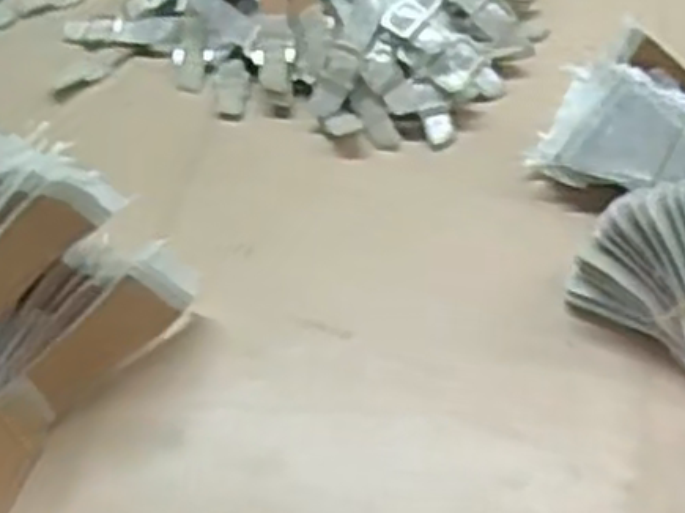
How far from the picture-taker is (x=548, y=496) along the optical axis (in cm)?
53.3

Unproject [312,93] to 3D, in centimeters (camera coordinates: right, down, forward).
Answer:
(-1.9, -10.5, 74.3)

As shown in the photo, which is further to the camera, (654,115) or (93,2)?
(93,2)

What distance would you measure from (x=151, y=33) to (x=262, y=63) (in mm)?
98

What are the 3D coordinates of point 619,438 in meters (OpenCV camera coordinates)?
(0.137, 0.090, 0.551)

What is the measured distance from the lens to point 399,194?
69.9cm

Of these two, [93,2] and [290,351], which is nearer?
[290,351]

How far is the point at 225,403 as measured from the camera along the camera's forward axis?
58.3 cm

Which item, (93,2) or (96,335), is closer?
(96,335)

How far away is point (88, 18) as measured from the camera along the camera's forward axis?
83.7 centimetres

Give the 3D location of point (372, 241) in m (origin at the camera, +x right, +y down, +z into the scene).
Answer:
(0.018, -0.009, 0.673)

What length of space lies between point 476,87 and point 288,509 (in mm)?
323

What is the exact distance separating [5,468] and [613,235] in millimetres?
326

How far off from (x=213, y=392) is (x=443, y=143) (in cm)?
22.9

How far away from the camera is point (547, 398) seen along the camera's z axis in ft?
1.870

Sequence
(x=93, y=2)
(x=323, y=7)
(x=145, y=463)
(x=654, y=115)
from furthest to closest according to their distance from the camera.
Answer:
(x=93, y=2), (x=323, y=7), (x=654, y=115), (x=145, y=463)

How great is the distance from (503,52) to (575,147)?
0.124 metres

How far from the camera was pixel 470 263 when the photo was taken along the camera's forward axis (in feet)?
2.133

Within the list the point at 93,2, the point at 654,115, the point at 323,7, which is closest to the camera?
the point at 654,115

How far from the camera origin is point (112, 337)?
602mm

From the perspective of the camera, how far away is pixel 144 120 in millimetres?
762

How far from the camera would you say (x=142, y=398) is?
593mm

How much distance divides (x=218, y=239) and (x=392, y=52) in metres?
0.164
